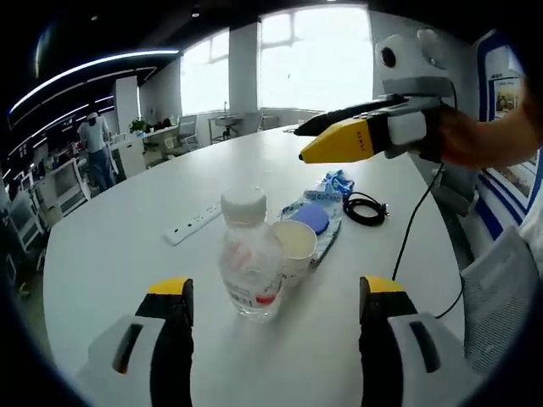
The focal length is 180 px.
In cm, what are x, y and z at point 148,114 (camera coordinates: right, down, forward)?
(-444.5, -305.0, 445.6)

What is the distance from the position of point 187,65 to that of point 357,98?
3.89 m

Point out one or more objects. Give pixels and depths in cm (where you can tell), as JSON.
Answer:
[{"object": "upright bottle", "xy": [249, 263], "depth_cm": 13.2}, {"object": "white tabletop", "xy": [110, 246]}]

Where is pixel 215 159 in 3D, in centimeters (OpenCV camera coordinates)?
(-27.2, -18.8, 75.1)

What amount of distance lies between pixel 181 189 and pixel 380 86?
2.33 metres

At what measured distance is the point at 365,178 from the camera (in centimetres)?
58.6

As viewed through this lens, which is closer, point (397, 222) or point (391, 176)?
point (397, 222)

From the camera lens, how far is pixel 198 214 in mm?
393

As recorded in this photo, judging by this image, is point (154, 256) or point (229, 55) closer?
point (154, 256)

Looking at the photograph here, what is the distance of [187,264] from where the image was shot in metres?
0.27

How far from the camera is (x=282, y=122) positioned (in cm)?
252.7

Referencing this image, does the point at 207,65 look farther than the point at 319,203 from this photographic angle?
Yes

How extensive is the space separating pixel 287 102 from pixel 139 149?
8.046 feet

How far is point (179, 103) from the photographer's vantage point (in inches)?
141.72

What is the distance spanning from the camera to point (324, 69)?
187.6cm

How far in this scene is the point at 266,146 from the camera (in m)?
0.94

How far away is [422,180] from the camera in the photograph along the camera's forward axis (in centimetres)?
61.6

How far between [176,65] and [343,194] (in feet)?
17.07
